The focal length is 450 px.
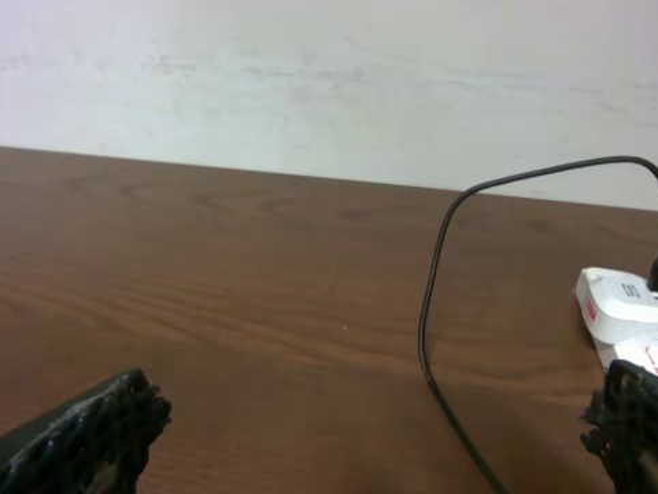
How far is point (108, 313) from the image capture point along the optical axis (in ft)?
1.294

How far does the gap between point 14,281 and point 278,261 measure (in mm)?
247

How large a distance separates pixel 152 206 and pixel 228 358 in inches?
11.92

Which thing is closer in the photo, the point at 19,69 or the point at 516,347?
the point at 516,347

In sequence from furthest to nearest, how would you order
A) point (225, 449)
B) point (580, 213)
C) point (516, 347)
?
point (580, 213), point (516, 347), point (225, 449)

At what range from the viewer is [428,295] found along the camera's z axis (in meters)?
0.391

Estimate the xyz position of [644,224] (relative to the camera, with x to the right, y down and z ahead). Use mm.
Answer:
(371, -27, 489)

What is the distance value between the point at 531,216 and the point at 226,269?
13.95 inches

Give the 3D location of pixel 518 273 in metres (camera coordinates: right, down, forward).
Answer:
(0.184, 0.026, 0.416)

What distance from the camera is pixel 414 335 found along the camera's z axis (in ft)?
1.150

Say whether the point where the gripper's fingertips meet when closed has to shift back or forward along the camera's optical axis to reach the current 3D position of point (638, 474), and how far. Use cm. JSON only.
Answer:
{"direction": "back", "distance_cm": 1.7}

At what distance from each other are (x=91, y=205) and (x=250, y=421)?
0.415 metres

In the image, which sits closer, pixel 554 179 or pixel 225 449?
pixel 225 449

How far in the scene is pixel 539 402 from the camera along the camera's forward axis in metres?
0.288

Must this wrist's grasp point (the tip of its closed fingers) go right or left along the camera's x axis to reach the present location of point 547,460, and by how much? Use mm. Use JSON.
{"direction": "right", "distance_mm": 122}

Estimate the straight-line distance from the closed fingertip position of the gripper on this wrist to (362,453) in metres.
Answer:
0.194

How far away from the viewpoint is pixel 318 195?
1.923 ft

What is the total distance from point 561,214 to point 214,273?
1.326 feet

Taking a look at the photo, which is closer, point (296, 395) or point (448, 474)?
point (448, 474)

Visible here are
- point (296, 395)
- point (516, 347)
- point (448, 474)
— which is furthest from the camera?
point (516, 347)

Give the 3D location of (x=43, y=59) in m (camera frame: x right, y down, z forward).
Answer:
(-0.403, -0.265, 0.660)

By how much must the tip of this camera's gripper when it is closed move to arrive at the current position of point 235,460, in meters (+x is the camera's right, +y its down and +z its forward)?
(-0.063, 0.092, 0.174)

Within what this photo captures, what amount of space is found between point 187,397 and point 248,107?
0.426 metres

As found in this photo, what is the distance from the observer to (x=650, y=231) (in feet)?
1.561

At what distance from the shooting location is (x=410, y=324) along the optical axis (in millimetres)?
362

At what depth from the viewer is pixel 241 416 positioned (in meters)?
0.295

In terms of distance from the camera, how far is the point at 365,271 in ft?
1.419
